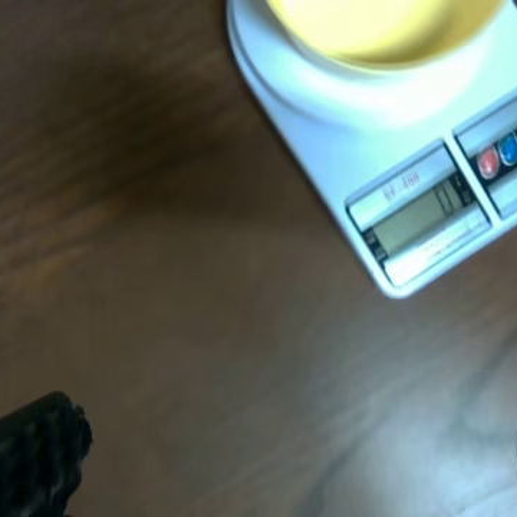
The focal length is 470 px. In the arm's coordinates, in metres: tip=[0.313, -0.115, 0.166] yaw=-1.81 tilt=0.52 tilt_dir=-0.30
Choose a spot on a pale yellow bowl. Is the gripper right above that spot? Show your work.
Pale yellow bowl: pixel (376, 35)
Where the gripper would land: (297, 337)
Offset right in the image ≈ 0.040 m
Offset up in the image ≈ 0.159 m
Image right, in the arm's axes = (cos(yaw), sin(yaw)) = (cos(-1.81), sin(-1.81)) = (-0.237, -0.972)
Image up, in the arm's axes = (-sin(yaw), cos(yaw)) = (0.972, -0.237)
Move = offset right × image right + offset up × image up = 0.040 × (-0.237, -0.972) + 0.159 × (0.972, -0.237) = (0.145, -0.077) m
Goal = tip + move = (0.313, -0.115) + (0.145, -0.077) = (0.458, -0.192) m
Distance to move = √(0.145² + (-0.077)²) = 0.164 m
Lined up (within 0.02 m)? 0.164 ≥ 0.02, so no
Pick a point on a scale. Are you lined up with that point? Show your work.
Scale: pixel (440, 150)
Where the gripper would land: (297, 337)
Offset right in the image ≈ 0.079 m
Offset up in the image ≈ 0.106 m
Image right, in the arm's axes = (cos(yaw), sin(yaw)) = (cos(-1.81), sin(-1.81)) = (-0.237, -0.972)
Image up, in the arm's axes = (-sin(yaw), cos(yaw)) = (0.972, -0.237)
Move = offset right × image right + offset up × image up = 0.079 × (-0.237, -0.972) + 0.106 × (0.972, -0.237) = (0.084, -0.102) m
Goal = tip + move = (0.313, -0.115) + (0.084, -0.102) = (0.397, -0.217) m
Distance to move = √(0.084² + (-0.102)²) = 0.132 m
Lined up (within 0.02 m)? 0.132 ≥ 0.02, so no
